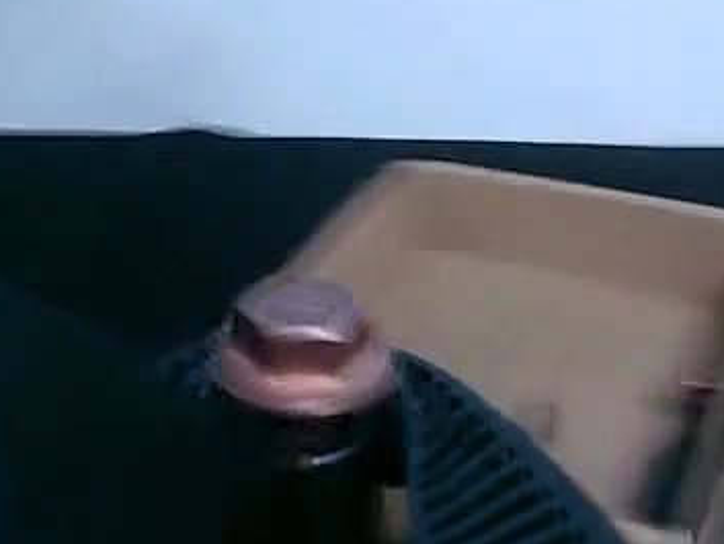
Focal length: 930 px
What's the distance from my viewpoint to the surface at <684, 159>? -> 0.442 metres
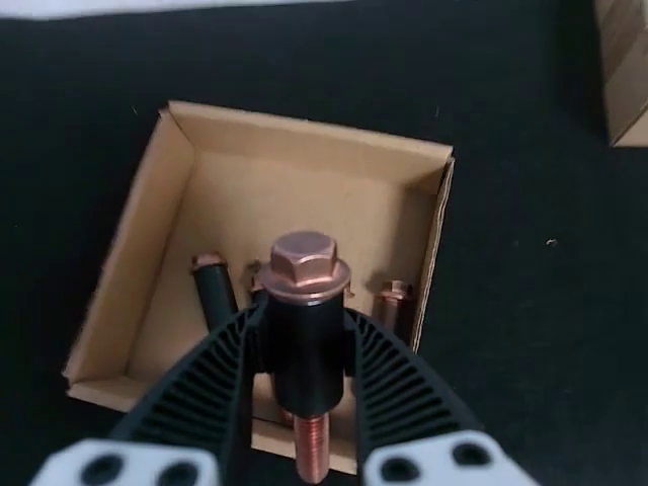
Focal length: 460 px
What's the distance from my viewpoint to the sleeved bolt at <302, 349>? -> 0.118 metres
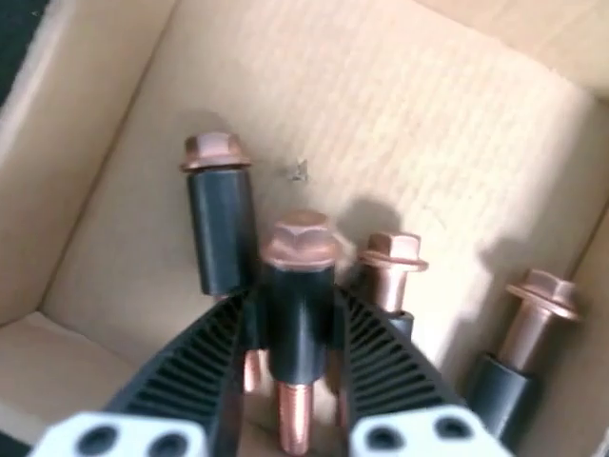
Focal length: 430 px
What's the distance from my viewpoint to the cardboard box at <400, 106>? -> 0.129 metres
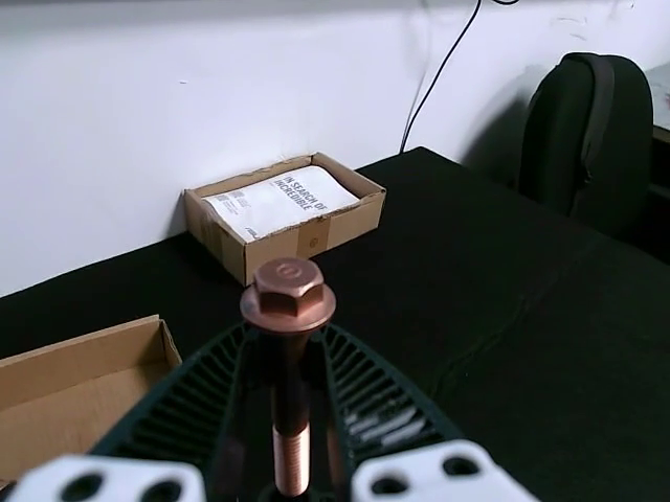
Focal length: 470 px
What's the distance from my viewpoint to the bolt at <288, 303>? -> 0.107 metres
